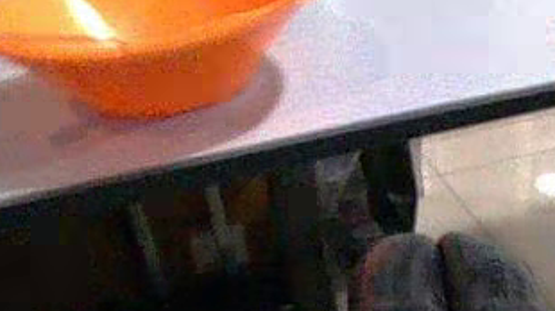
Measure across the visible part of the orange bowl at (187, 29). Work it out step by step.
True span ≈ 12.5 cm
Endpoints: (8, 57), (291, 14)
Span in the image = √((291 − 8)² + (57 − 14)²) = 286 px
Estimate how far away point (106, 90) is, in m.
0.338
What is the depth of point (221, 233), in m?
1.216
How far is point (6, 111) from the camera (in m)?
0.392
